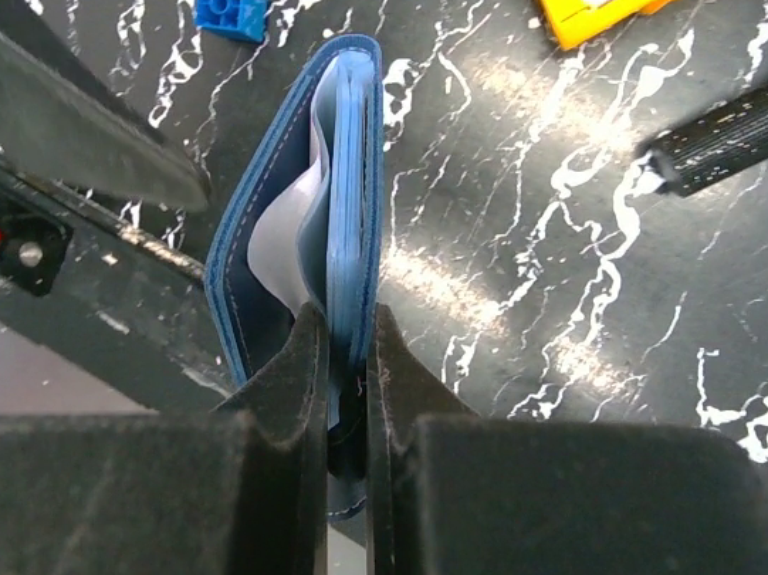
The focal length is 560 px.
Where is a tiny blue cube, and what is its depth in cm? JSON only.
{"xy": [232, 6], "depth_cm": 35.6}
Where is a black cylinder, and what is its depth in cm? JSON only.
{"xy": [764, 122], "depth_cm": 30.4}
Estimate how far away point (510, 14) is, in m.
0.356
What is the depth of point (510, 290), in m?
0.382
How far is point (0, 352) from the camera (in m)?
0.492
